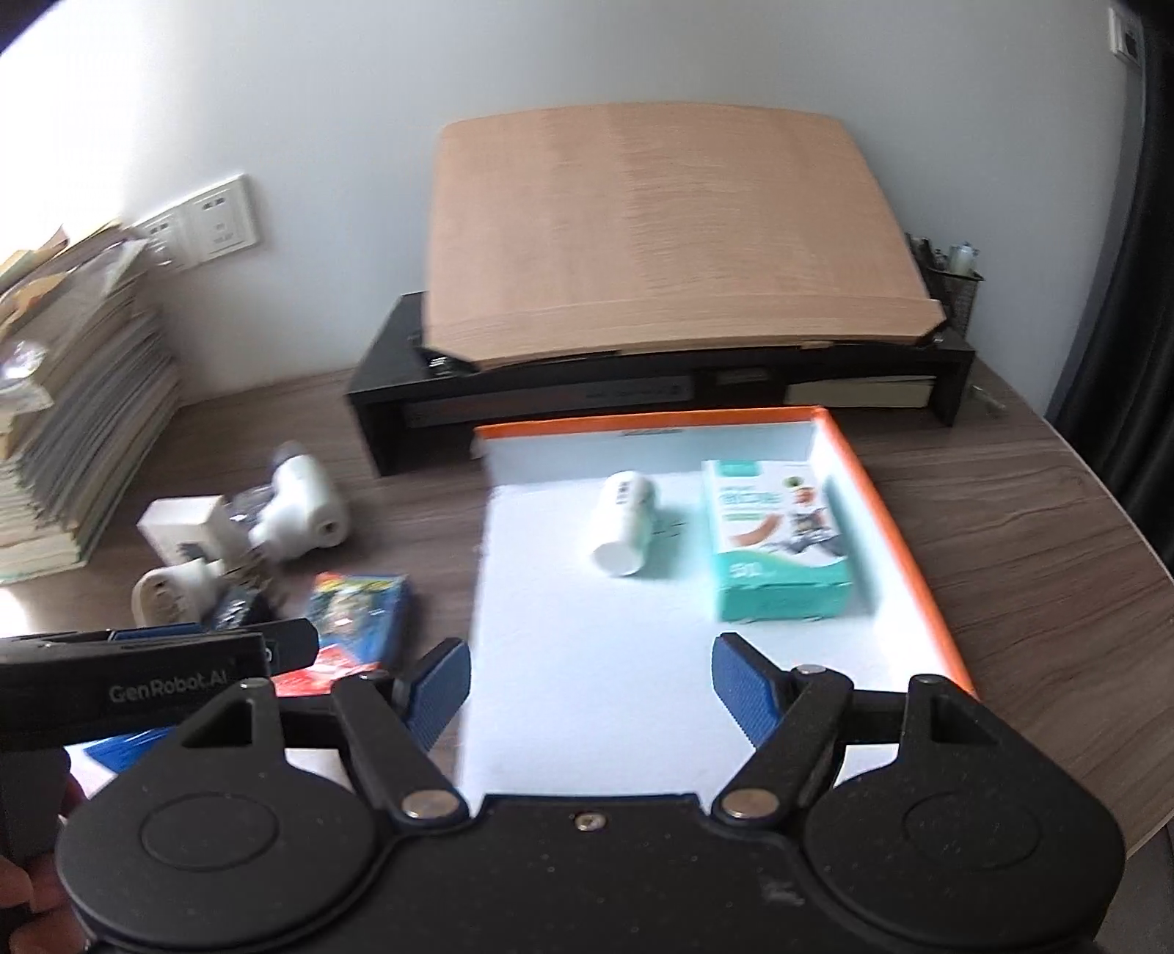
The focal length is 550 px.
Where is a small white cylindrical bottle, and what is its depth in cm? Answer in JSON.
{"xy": [621, 521], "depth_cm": 29.5}
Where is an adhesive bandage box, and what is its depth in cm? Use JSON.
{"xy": [780, 561], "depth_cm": 26.5}
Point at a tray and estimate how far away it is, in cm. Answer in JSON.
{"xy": [593, 690], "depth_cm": 25.7}
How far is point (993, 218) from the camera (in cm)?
45.2
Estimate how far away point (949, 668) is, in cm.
19.4
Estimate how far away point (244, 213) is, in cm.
41.2
